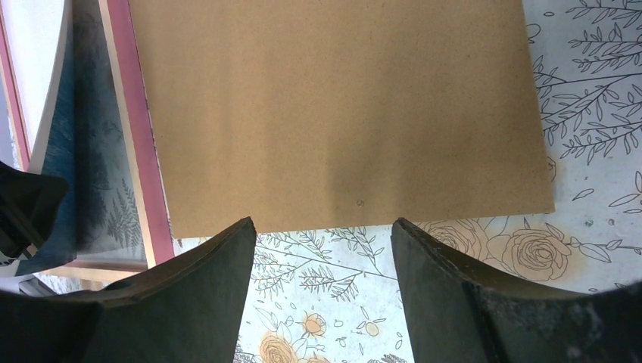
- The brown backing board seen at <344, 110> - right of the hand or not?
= Yes.
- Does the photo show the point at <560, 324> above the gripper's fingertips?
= No.
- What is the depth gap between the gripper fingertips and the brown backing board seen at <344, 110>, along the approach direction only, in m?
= 0.084
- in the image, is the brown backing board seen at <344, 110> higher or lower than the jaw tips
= Higher.
